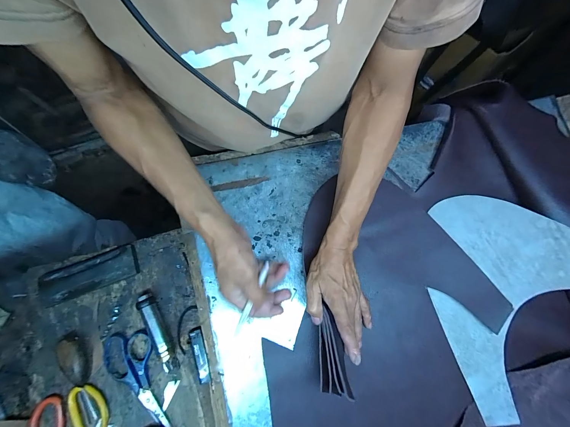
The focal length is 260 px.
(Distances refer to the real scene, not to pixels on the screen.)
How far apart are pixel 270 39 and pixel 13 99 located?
1.525 metres

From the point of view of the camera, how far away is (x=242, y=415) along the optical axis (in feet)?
1.250

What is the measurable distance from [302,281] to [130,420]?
0.330 metres

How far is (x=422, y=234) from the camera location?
1.511 ft

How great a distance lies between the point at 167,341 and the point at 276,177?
0.321m

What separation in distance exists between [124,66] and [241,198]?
0.238 meters

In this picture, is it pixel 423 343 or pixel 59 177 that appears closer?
pixel 423 343

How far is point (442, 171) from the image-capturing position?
1.585 feet

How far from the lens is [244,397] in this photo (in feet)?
1.272

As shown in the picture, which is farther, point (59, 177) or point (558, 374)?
point (59, 177)

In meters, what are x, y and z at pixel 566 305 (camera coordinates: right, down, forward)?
(0.478, 0.155, 0.440)

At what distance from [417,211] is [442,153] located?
0.125m

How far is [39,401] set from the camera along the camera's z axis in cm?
38.9

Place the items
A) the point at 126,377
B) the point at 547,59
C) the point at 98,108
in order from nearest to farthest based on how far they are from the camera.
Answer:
1. the point at 98,108
2. the point at 126,377
3. the point at 547,59

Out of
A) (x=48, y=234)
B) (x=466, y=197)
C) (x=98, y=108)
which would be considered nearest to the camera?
(x=98, y=108)

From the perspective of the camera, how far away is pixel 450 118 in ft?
1.666

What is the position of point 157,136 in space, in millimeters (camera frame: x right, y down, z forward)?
(-162, -99, 330)

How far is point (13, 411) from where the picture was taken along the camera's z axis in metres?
0.397

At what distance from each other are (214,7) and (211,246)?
234mm

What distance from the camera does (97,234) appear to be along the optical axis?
3.275ft

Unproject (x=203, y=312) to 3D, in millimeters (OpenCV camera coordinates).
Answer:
(-128, 156, 408)

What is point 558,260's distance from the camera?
42.1 centimetres

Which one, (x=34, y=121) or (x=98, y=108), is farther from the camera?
(x=34, y=121)
